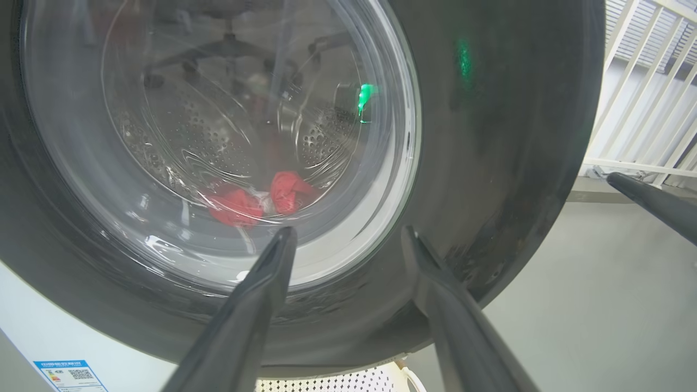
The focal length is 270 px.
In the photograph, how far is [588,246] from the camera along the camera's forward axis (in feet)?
3.651

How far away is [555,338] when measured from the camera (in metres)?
0.675

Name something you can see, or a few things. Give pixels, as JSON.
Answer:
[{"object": "clothes", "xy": [288, 190]}]

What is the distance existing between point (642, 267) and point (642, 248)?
21.3 cm

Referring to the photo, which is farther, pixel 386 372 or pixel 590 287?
pixel 590 287

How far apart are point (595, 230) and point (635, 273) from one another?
321 mm

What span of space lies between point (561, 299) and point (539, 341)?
239mm

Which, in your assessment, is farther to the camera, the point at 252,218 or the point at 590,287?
the point at 590,287

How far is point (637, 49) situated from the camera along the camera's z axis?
4.055ft

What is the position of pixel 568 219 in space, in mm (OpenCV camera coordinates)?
(1111, 48, 1312)

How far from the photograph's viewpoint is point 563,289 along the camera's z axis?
33.67 inches

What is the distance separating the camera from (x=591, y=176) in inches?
64.76

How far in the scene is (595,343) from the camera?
0.671 metres

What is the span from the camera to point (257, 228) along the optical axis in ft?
1.176

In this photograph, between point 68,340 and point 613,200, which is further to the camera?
point 613,200

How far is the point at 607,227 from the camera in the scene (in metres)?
1.288

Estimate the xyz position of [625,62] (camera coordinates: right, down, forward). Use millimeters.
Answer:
(1426, -767, 1272)

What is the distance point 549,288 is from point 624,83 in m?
1.343
